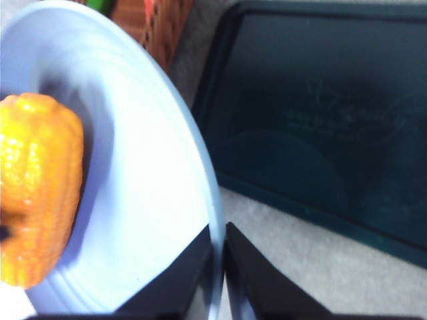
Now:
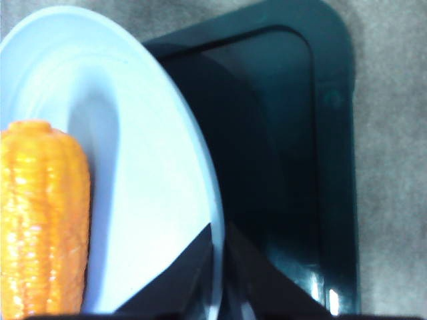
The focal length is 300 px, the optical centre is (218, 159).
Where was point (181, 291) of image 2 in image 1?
on the gripper
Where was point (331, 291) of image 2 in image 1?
out of view
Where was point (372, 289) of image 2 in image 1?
out of view
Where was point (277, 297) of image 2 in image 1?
on the gripper
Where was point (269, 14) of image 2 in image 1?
out of view
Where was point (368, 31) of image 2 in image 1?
out of view
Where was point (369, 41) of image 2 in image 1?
out of view
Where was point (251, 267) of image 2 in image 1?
on the gripper
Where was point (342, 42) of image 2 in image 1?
out of view
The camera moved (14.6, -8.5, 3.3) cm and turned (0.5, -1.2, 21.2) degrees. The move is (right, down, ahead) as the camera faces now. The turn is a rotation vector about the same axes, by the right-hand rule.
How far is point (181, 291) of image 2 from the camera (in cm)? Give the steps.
Same point in image 1: it moves with the camera, so can't triangulate
Estimated depth ≈ 7.2 cm
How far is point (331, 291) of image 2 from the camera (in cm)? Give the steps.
Same point in image 1: out of view, so can't triangulate
Estimated depth ≈ 11.3 cm
